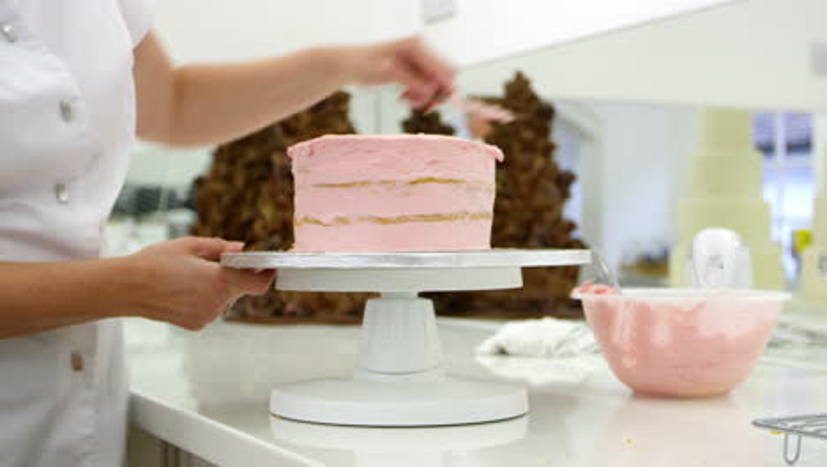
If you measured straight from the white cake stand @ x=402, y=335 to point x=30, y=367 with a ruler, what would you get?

About 0.31 m, straight-line.

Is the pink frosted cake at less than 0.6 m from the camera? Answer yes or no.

No.

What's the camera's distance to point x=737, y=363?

It's roughly 1.26 m from the lens.

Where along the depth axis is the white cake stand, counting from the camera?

Estimated at 1.21 m.

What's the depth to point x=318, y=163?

About 1.20 m.

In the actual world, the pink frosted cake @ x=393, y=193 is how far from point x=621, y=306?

About 0.23 m apart.

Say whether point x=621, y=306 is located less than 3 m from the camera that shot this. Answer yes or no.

Yes.

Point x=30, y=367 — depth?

Around 1.19 m.

